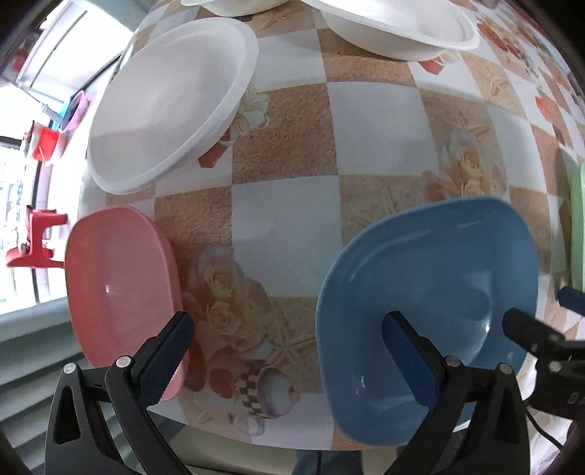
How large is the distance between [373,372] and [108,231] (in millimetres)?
215

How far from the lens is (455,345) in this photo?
0.321 feet

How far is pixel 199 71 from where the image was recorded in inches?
4.93

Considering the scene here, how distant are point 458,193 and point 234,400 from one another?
204 millimetres

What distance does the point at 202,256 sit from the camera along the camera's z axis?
0.13 metres

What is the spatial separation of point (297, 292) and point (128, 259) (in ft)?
0.42

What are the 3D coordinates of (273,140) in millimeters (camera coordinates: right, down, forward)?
(-9, -64, 124)

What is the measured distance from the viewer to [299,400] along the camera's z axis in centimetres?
12.4

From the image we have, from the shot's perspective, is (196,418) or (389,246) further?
(196,418)

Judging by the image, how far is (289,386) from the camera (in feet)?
0.41

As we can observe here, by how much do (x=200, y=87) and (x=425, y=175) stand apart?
0.547 ft

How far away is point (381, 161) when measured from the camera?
11.4cm

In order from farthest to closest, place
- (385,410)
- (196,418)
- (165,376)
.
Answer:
(196,418)
(385,410)
(165,376)

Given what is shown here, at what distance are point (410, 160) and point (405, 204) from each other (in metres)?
0.03

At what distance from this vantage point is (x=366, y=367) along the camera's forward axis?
0.11 meters

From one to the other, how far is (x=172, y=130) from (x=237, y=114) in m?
0.05

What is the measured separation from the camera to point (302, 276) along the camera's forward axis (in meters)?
0.12

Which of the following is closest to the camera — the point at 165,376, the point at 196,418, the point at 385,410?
the point at 165,376

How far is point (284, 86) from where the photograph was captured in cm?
12.2

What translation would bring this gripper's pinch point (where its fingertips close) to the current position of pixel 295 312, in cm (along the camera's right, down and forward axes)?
(0.5, 0.2, -0.7)

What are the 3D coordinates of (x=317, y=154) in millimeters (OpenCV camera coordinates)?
(17, -53, 120)

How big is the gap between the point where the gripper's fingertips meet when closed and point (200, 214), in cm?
7.8

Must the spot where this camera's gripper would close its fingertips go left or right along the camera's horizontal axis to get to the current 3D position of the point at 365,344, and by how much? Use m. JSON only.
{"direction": "right", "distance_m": 0.043}

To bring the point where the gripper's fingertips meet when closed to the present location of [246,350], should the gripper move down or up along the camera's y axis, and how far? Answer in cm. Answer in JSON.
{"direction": "down", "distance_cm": 2.9}

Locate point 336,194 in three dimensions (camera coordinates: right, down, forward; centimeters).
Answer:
(2.7, -2.9, 11.9)
